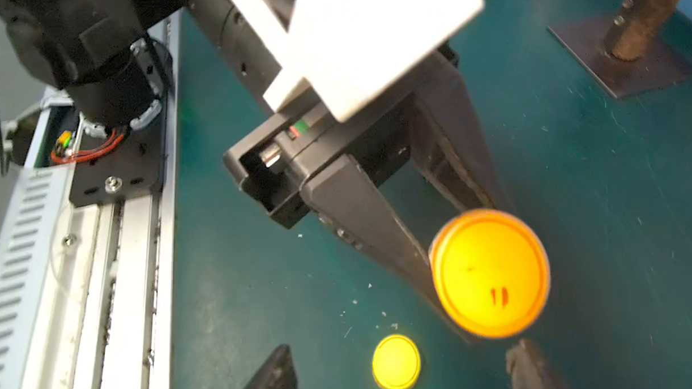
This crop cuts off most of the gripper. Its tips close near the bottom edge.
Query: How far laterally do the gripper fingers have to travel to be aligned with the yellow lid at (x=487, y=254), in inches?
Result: 1.1 to the right
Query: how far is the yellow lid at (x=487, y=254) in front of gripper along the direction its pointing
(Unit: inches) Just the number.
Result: 1.1
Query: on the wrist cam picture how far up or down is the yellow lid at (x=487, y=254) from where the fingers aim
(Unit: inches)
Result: 0.4 up
